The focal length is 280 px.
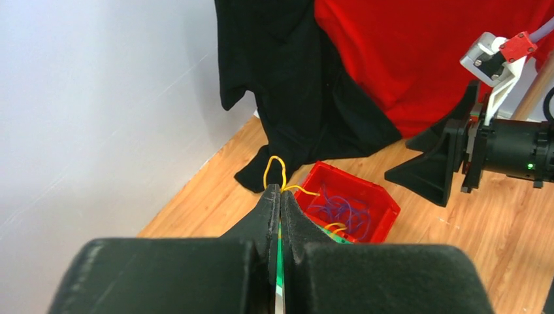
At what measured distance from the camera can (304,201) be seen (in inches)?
22.99

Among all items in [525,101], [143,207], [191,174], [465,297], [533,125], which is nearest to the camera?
[465,297]

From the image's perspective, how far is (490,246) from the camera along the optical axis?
1.626ft

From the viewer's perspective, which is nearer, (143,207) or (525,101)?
(525,101)

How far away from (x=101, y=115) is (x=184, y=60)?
186 mm

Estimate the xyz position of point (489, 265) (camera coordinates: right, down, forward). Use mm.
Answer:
(358, 182, 481)

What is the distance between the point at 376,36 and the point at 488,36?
300 millimetres

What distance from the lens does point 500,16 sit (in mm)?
447

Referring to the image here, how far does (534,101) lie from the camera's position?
47.1 cm

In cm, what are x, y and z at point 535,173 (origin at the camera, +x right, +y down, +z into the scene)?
(24.0, 1.3, 26.4)

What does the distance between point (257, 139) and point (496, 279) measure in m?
0.570

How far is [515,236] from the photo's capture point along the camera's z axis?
49.6cm

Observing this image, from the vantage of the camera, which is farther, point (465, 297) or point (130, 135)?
point (130, 135)

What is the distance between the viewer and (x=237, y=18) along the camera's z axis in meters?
0.443

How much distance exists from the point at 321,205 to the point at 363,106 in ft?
0.754

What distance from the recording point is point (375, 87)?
0.604m

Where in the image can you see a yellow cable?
[265,174]

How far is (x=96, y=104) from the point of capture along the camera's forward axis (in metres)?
0.472
